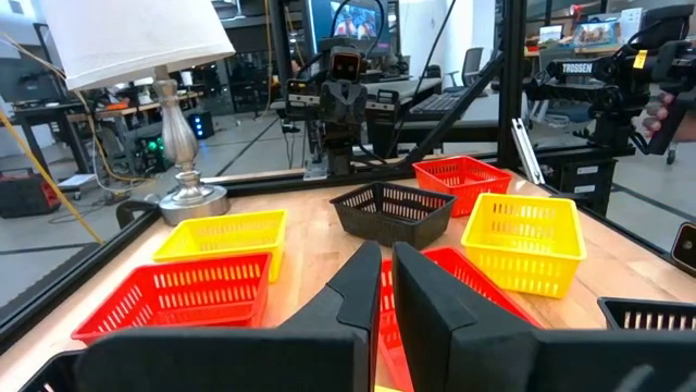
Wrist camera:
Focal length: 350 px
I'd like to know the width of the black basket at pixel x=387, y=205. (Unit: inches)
6.5 in.
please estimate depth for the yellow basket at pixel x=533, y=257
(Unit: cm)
33.9 cm.
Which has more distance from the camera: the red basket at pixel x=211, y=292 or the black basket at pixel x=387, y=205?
The black basket.
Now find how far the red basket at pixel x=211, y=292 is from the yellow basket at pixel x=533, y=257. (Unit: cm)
33.6 cm.
